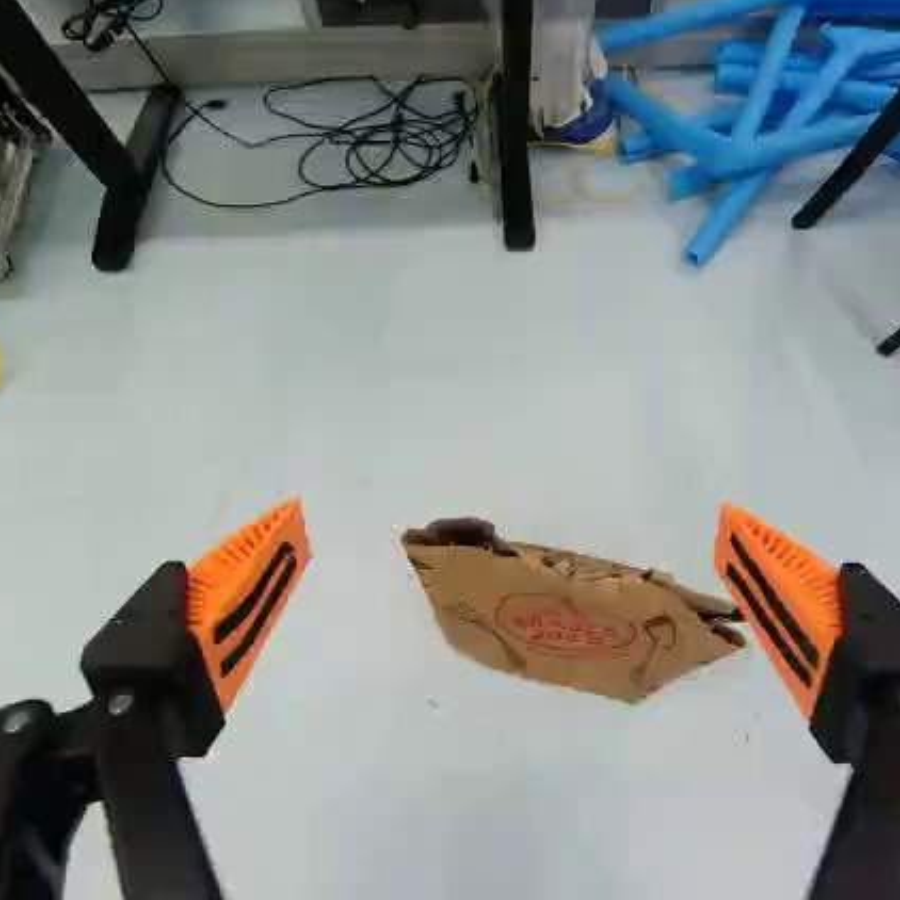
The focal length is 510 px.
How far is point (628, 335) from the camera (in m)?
1.03
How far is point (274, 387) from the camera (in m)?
0.97
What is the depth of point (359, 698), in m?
0.77
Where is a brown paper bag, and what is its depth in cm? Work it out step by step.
Position in the image: (574, 621)
Edges: (419, 574), (713, 660)
Apparent size = √((713 - 419)² + (660 - 574)²) = 306 px
Actual size ≈ 33.3 cm
Distance from the camera = focal length · actual size / apparent size = 510 · 33.3 / 306 = 55.5 cm
